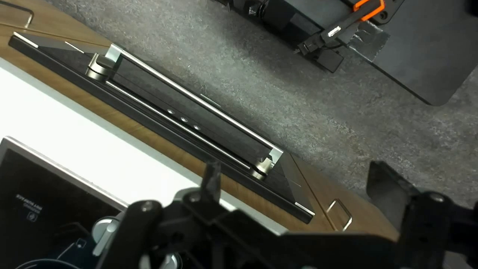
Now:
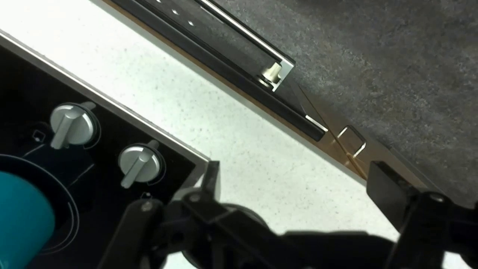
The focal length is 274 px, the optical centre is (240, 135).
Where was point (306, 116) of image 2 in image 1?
[295, 203]
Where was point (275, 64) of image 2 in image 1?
[267, 158]
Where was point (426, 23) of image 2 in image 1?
[398, 95]
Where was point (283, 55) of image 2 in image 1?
[273, 144]
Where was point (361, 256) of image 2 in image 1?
on the gripper
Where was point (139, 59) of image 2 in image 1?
[163, 183]
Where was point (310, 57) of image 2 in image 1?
[299, 127]
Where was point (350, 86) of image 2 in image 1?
[339, 151]
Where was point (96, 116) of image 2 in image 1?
hidden
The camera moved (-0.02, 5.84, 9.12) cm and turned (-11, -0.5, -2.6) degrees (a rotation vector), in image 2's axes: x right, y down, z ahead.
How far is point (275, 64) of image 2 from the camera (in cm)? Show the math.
Same point in image 1: (267, 158)
Lens distortion: small
With the camera's turn undone = (267, 158) rotated by (11, 0.5, 2.6) degrees = (270, 107)
Parallax in y = 107 - 64 = 43 px
Pixels from centre = 107 - 135 = -28 px
Depth = (focal length * move down - pixels from centre * move ahead) / parallax = (274 * 5.84 - (-28) * 9.12) / 43 = (1600.16 - (-255.36)) / 43 = 1855.52 / 43 = 43.2 cm
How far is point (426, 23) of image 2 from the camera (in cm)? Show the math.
Same point in image 1: (398, 95)
Lens distortion: small
With the camera's turn undone = (398, 95) rotated by (11, 0.5, 2.6) degrees = (412, 47)
Parallax in y = 47 - 23 = 24 px
Pixels from centre = 47 - 135 = -88 px
Depth = (focal length * move down - pixels from centre * move ahead) / parallax = (274 * 5.84 - (-88) * 9.12) / 24 = (1600.16 - (-802.56)) / 24 = 2402.72 / 24 = 100.1 cm
